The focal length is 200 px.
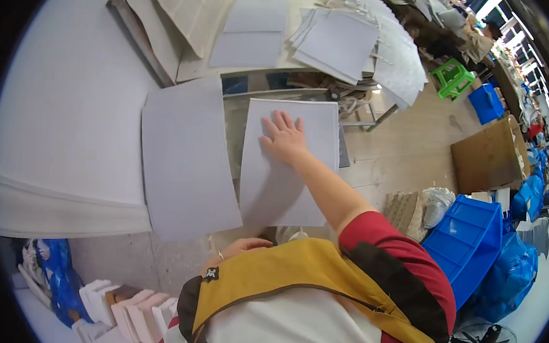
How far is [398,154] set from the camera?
151.4 centimetres

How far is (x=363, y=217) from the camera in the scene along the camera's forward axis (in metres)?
0.306

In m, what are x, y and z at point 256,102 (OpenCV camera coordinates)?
(-0.054, -0.203, 0.550)

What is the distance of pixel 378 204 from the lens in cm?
125.8

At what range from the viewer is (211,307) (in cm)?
21.5

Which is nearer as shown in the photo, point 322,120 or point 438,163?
point 322,120

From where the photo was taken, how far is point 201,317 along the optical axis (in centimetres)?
20.1

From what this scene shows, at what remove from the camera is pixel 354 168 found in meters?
1.319

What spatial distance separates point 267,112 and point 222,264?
41.9 cm

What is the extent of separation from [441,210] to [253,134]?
1251 mm

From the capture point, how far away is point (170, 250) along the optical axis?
3.750 feet

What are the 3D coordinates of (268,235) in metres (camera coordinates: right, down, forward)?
(-0.042, 0.392, 1.161)

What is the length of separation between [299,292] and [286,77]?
1207 mm

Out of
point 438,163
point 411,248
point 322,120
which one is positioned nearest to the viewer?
point 411,248

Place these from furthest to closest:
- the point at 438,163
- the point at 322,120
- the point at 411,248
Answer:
1. the point at 438,163
2. the point at 322,120
3. the point at 411,248

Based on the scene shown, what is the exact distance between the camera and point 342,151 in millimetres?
534

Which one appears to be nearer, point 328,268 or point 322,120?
point 328,268

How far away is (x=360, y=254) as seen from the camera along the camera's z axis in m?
0.218

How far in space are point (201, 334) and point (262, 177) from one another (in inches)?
15.58

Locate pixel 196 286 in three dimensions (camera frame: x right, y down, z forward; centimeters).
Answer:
(-13.0, 18.5, 25.8)

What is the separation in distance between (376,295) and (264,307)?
137 millimetres

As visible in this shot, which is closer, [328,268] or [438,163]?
[328,268]

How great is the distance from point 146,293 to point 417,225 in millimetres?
1920
